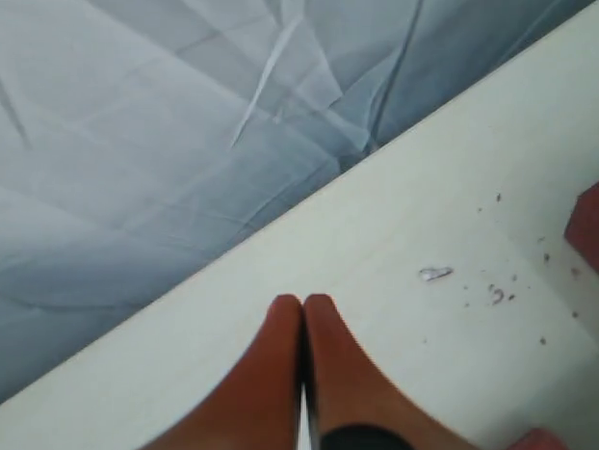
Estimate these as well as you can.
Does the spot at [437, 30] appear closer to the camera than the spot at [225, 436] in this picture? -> no
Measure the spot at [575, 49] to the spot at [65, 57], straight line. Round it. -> roughly 23 centimetres
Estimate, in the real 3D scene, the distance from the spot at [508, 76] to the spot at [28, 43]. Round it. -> Looks like 22 centimetres.
